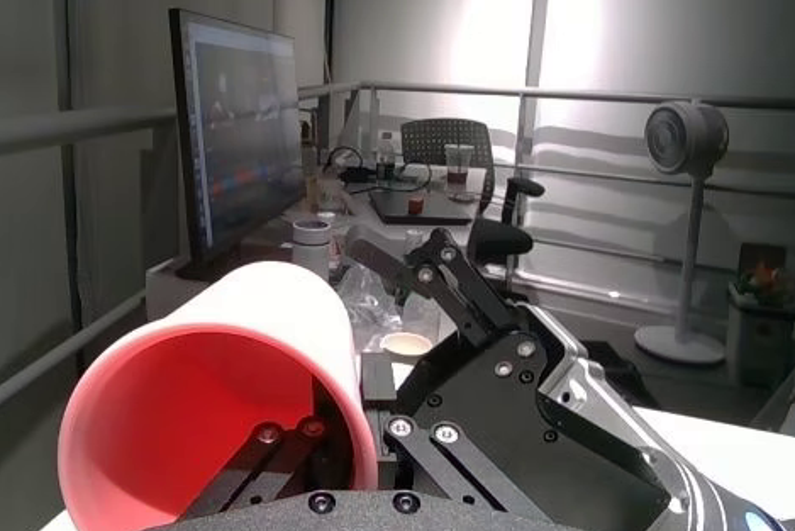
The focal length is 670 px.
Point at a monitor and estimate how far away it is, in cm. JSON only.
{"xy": [241, 134], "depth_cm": 114.0}
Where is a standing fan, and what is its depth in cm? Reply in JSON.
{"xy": [682, 143], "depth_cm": 227.4}
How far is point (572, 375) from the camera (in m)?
0.340
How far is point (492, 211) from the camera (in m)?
2.984
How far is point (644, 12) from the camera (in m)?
2.631
